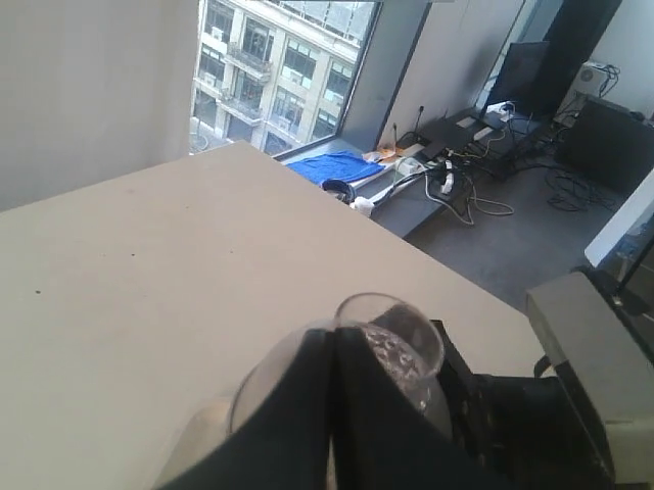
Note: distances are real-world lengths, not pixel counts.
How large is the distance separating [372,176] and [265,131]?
0.580m

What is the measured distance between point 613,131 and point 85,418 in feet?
10.290

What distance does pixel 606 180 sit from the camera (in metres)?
2.918

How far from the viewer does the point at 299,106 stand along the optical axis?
7.768ft

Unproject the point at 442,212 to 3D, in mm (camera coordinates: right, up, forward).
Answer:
(513, 43, 2196)

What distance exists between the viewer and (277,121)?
2407mm

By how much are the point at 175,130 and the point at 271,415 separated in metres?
0.612

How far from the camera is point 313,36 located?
2.218 metres

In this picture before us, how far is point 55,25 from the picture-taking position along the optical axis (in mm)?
456

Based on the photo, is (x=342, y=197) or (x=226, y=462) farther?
(x=342, y=197)

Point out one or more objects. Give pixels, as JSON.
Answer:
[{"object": "cap", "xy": [394, 343]}]

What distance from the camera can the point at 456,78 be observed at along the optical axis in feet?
8.600

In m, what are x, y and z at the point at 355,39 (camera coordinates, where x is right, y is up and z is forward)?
(0.125, 0.774, 2.130)

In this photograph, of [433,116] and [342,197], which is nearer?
[342,197]

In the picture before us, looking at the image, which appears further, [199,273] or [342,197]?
[342,197]

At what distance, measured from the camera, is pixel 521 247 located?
2128 mm

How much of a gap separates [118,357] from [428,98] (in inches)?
90.46

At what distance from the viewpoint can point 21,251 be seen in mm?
448
